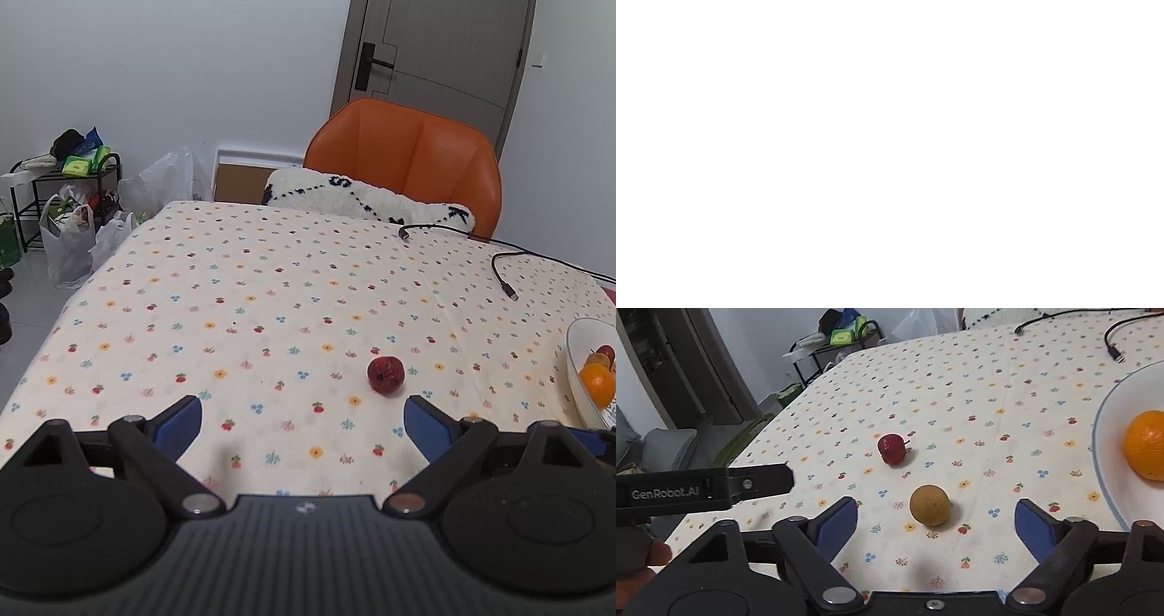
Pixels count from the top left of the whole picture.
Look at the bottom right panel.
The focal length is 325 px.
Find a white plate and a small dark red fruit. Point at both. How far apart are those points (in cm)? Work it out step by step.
White plate: pixel (1105, 421), depth ≈ 17.2 cm
Small dark red fruit: pixel (892, 448), depth ≈ 25.2 cm
Gap in the image plane ≈ 13.5 cm
Depth gap = 25.2 − 17.2 = 8.0 cm
Straight-line distance = √(gap in the image plane² + depth gap²) = √(13.5² + 8.0²) = 15.7 cm
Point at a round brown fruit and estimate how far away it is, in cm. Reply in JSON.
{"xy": [930, 504], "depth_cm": 18.7}
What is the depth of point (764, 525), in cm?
24.1
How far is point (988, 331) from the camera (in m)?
0.451
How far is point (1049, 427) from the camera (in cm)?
23.9
